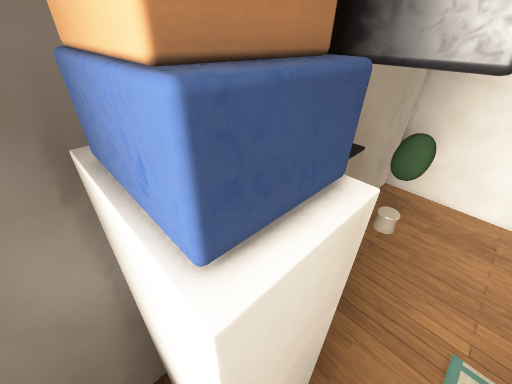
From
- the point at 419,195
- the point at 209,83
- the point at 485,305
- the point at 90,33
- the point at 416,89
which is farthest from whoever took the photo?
the point at 419,195

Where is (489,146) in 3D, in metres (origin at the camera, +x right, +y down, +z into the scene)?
(2.844, -0.554, 2.914)

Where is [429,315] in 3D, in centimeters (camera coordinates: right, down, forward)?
(152.9, 108.9, 210.9)

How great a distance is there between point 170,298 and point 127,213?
0.17m

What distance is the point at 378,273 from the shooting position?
97.20 inches

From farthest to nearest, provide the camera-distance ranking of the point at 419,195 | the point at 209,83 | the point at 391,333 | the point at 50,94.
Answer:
the point at 419,195 → the point at 391,333 → the point at 50,94 → the point at 209,83

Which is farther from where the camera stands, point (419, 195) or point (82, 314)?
point (419, 195)

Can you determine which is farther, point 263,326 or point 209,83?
point 263,326

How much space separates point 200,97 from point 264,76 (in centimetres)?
7.7

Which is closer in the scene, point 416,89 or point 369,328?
point 369,328

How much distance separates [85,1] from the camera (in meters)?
0.25

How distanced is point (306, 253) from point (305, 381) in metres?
0.90

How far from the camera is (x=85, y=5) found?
257 millimetres

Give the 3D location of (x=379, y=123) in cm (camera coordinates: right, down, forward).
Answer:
(136.3, -75.6, 264.0)

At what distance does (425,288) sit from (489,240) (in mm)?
1367

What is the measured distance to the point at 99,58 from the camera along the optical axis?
285 mm

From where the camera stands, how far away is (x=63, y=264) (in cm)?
90.1

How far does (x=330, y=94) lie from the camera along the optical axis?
0.33 metres

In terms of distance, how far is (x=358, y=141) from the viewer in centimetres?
243.2

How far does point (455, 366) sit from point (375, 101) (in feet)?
7.40

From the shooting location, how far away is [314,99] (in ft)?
1.00

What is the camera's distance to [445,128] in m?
3.16

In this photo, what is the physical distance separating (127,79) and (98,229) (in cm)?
90.7
